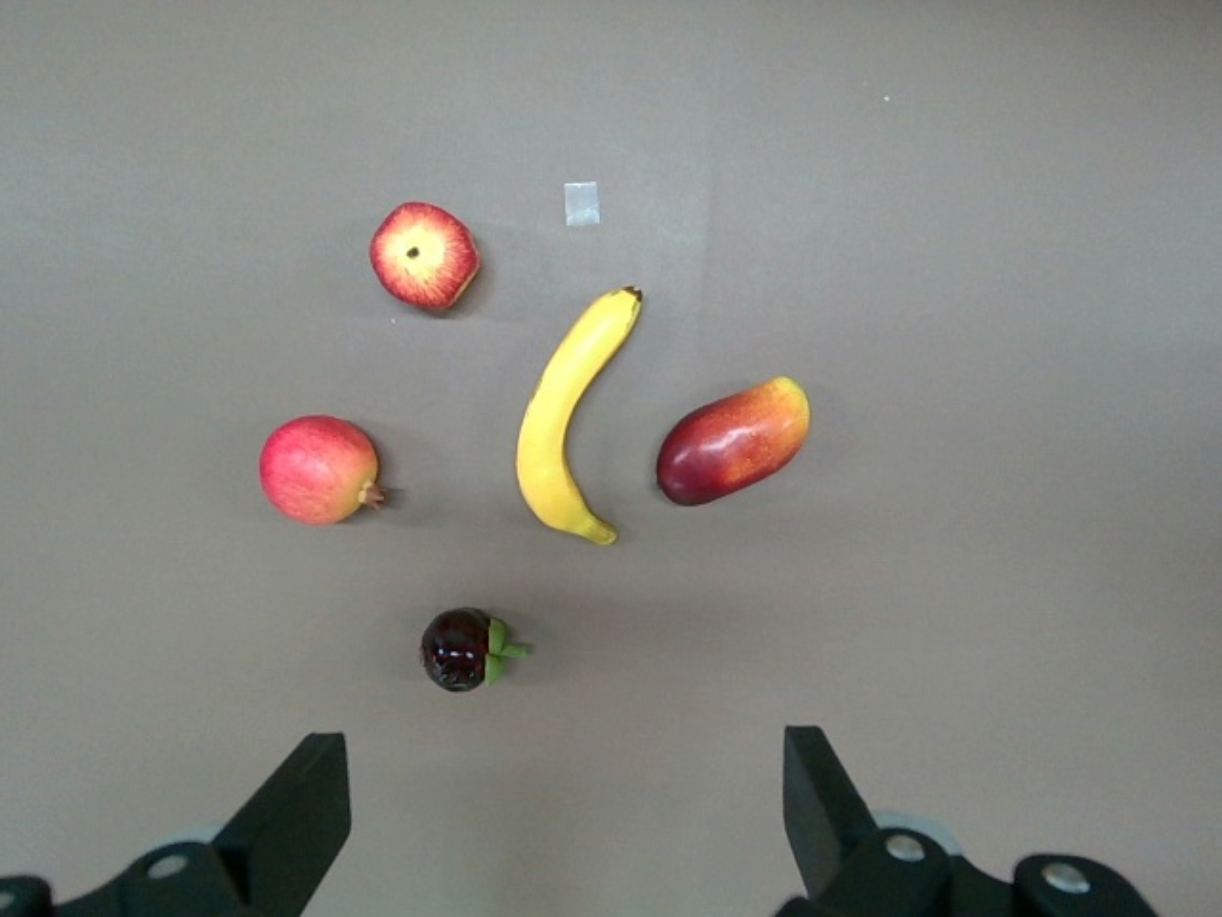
Q: I need the width of the fruit group at pixel x=736, y=440.
A: Approximately 2.4 in.
Q: how wide would u say the apple at pixel x=422, y=249 is
A: Approximately 2.5 in.
Q: What's the biggest dimension of the fruit group at pixel x=736, y=440?
A: Approximately 4.4 in.
